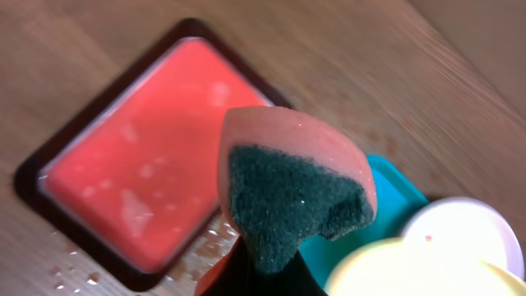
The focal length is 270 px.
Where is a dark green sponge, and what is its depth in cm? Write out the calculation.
Position in the image: (297, 201)
Edges: (233, 220), (335, 172)
Span in pixels = sqrt((335 - 233)^2 + (220 - 172)^2) = 113 px
True span: about 3.2 cm
Depth = focal length * true span / span in pixels = 270 * 3.2 / 113 = 7.6 cm
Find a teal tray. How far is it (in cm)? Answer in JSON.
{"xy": [400, 198], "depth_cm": 37.9}
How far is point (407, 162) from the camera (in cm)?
39.2
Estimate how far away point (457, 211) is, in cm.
36.0
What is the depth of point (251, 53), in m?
0.364
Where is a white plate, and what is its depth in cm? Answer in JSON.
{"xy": [459, 222], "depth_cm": 36.8}
